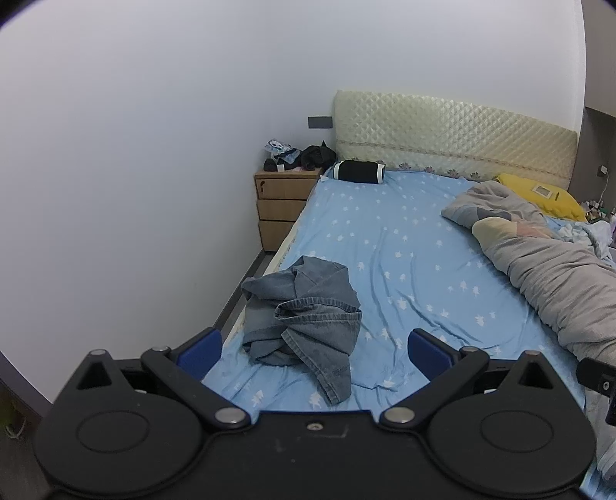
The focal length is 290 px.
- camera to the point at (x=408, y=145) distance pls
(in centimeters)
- 157.5 cm
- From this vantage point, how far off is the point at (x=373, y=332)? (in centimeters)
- 71.1 cm
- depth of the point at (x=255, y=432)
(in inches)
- 2.1 in
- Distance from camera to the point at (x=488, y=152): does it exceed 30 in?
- Yes
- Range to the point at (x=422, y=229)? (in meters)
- 1.103 m
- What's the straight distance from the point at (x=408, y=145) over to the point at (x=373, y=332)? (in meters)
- 1.310 m
